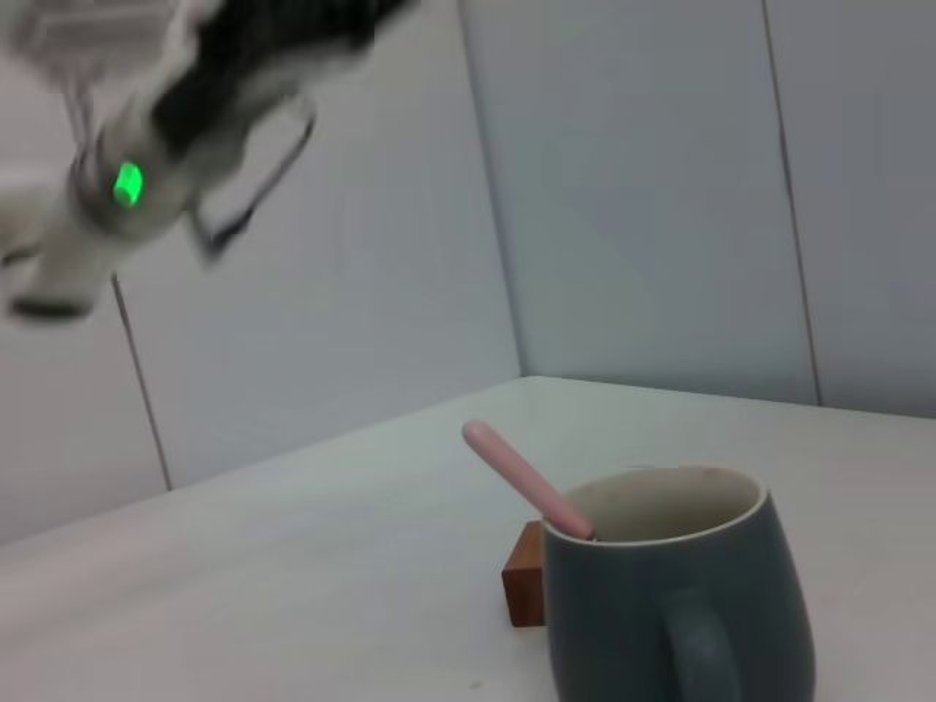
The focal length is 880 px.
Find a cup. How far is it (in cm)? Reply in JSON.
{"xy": [680, 607], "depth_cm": 27.1}
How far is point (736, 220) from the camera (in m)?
0.780
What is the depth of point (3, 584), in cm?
66.4
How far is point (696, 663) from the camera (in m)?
0.254
